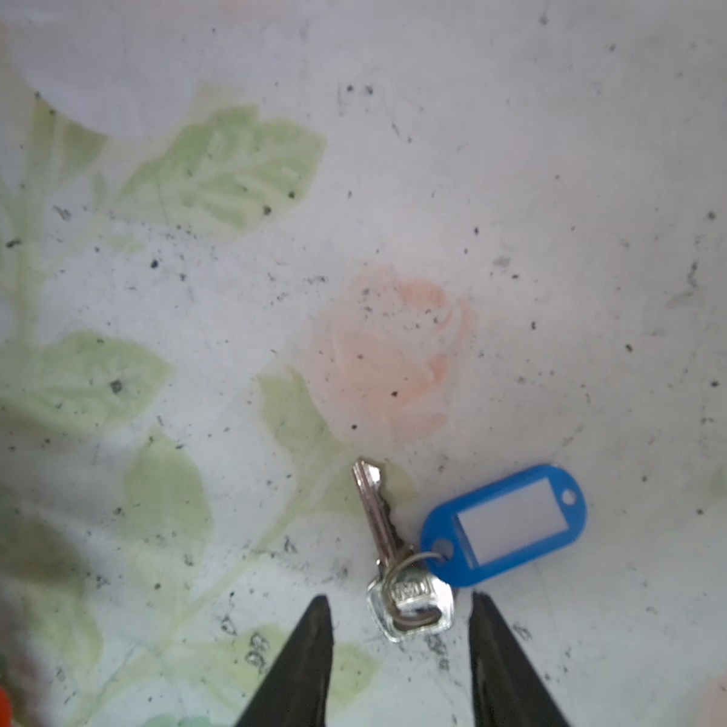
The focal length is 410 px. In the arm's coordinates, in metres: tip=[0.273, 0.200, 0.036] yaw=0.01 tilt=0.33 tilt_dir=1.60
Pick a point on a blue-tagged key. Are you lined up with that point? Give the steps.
Blue-tagged key: pixel (506, 523)
Where the gripper would land: (396, 554)
Gap right in the picture ≈ 0.033 m
Gap up in the picture ≈ 0.009 m
Picture right, in the arm's axes = (cos(yaw), sin(yaw)) = (cos(0.01), sin(0.01)) = (1.000, 0.010)
Picture up, in the arm's axes = (-sin(yaw), cos(yaw)) = (-0.010, 1.000)
Move = gap right × picture right + gap up × picture up = 0.033 × (1.000, 0.010) + 0.009 × (-0.010, 1.000) = (0.033, 0.009) m
Goal = tip + move = (0.273, 0.200) + (0.033, 0.009) = (0.306, 0.209) m
Distance to move = √(0.033² + 0.009²) = 0.034 m
Lined up (within 0.02 m)? 0.034 ≥ 0.02, so no
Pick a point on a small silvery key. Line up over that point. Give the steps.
Small silvery key: pixel (409, 597)
Where the gripper would land: (396, 554)
Gap right in the picture ≈ 0.005 m
Gap up in the picture ≈ -0.012 m
Picture right, in the arm's axes = (cos(yaw), sin(yaw)) = (cos(0.01), sin(0.01)) = (1.000, 0.010)
Picture up, in the arm's axes = (-sin(yaw), cos(yaw)) = (-0.010, 1.000)
Move = gap right × picture right + gap up × picture up = 0.005 × (1.000, 0.010) + (-0.012) × (-0.010, 1.000) = (0.005, -0.012) m
Goal = tip + move = (0.273, 0.200) + (0.005, -0.012) = (0.278, 0.188) m
Distance to move = √(0.005² + (-0.012)²) = 0.013 m
Lined up already (within 0.02 m)? 0.013 < 0.02, so yes
